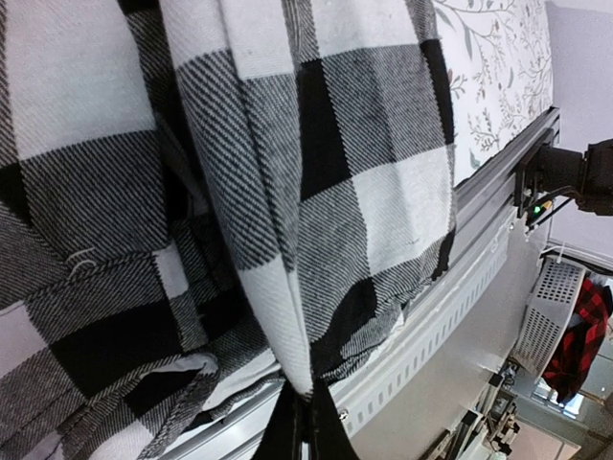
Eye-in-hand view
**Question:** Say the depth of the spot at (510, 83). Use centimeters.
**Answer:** 25.7 cm

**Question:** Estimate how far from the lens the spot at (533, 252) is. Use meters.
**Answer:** 0.478 m

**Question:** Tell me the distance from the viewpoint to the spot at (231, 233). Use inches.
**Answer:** 2.6 in

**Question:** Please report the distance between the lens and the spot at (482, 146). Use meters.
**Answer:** 0.232 m

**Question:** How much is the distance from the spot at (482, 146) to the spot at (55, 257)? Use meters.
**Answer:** 0.275 m

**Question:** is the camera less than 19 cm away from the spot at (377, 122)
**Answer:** yes

